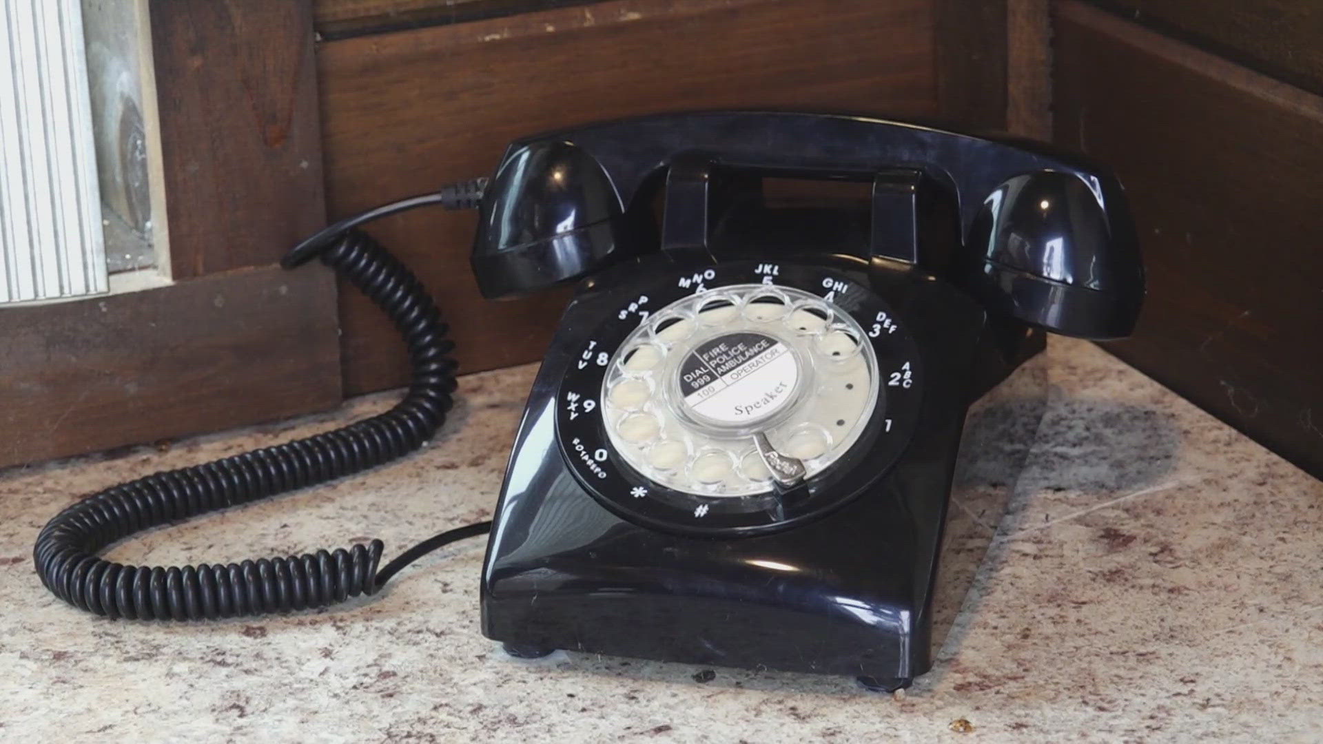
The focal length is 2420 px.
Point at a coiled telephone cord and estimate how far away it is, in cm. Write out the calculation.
Pixel: (271, 473)
Opposite edges: (105, 616), (481, 187)
Size in the image = √((481 − 105)² + (616 − 187)²) = 570 px
Actual size ≈ 20.3 cm
Distance from the camera = focal length × actual size / size in the image = 2420 × 20.3 / 570 = 86.2 cm
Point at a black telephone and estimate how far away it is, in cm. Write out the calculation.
Pixel: (694, 390)
Opposite edges: (67, 597), (1131, 240)
Size in the image = √((1131 − 67)² + (597 − 240)²) = 1122 px
Actual size ≈ 36.8 cm
Distance from the camera = focal length × actual size / size in the image = 2420 × 36.8 / 1122 = 79.4 cm
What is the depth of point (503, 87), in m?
0.93
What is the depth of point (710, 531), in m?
0.75
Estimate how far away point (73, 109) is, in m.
0.86
